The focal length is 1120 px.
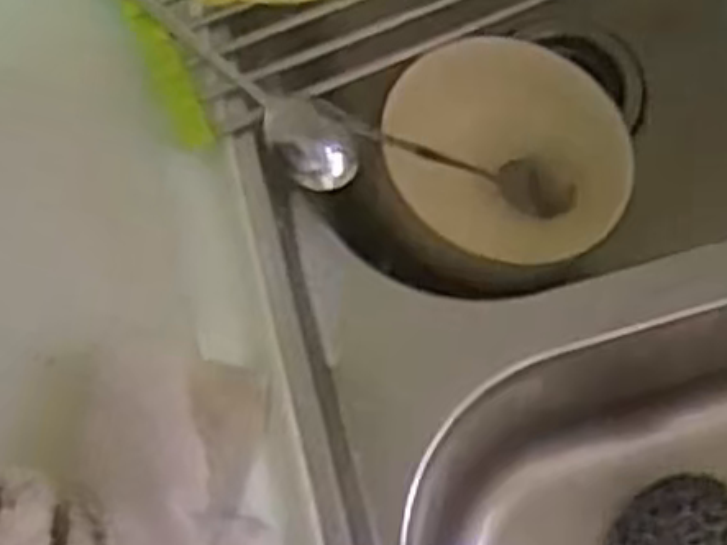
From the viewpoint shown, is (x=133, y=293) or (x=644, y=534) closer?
(x=133, y=293)

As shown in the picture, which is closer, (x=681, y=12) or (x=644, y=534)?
(x=644, y=534)

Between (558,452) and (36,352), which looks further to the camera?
(558,452)

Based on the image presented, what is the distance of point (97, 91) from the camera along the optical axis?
54.6 centimetres

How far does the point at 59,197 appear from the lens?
0.533m

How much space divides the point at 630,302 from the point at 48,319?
25.4 centimetres

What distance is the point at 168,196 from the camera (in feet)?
1.724

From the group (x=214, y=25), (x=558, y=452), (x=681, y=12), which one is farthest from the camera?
(x=681, y=12)

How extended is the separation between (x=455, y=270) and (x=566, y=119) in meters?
0.115

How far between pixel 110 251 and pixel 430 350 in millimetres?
150

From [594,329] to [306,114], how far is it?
6.47 inches

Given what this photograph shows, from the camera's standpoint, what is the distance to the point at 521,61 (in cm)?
60.4

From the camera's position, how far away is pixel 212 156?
1.725 ft

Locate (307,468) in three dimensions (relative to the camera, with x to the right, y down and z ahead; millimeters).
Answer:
(-22, 80, 479)

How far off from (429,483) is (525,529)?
0.478ft

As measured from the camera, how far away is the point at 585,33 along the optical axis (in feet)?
2.396

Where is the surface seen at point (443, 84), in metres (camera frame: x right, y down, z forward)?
(0.044, -0.103, 0.605)

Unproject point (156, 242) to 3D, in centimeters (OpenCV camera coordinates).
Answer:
(-9.2, -1.4, 51.9)

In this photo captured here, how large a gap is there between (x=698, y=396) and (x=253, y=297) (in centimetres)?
24.5

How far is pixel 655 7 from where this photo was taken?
0.704 metres

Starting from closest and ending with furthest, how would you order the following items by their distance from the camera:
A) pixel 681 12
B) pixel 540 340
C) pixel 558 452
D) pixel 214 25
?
pixel 540 340 < pixel 214 25 < pixel 558 452 < pixel 681 12

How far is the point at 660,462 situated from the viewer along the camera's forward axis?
598 millimetres

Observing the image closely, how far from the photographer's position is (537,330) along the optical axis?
491mm
